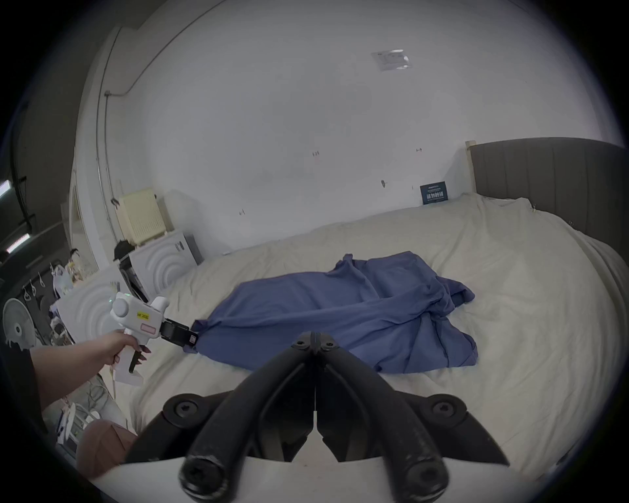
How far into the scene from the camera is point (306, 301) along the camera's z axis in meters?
0.428

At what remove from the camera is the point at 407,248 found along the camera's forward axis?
52.3cm

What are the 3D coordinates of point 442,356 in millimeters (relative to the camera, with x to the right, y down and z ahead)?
(176, 143, 189)

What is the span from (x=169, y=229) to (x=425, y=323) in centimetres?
213.2

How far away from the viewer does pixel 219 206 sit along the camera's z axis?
1.308 meters

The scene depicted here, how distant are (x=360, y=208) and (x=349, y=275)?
2.424 ft

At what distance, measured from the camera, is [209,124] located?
1059mm

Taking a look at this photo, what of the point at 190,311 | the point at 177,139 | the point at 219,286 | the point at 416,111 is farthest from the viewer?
the point at 177,139

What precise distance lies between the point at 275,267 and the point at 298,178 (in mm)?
650

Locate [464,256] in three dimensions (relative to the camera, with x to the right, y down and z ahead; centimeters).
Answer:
(37.3, 1.1, 36.7)

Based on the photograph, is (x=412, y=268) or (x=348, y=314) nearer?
(x=348, y=314)

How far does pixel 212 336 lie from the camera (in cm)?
39.5

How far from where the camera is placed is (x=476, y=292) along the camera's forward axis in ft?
0.867

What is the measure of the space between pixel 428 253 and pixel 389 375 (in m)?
0.356

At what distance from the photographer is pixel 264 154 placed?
1.086m

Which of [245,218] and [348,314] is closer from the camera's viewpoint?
[348,314]

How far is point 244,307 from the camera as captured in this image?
49.0cm

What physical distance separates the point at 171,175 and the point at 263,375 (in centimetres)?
195.4

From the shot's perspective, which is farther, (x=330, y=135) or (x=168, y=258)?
(x=168, y=258)

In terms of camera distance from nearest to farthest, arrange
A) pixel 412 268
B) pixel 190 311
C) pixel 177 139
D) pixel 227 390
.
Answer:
pixel 227 390
pixel 412 268
pixel 190 311
pixel 177 139

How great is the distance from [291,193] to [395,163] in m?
0.671

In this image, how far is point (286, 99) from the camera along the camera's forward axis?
91.3 cm

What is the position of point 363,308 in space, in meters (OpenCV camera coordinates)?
(0.092, 0.107, 0.333)
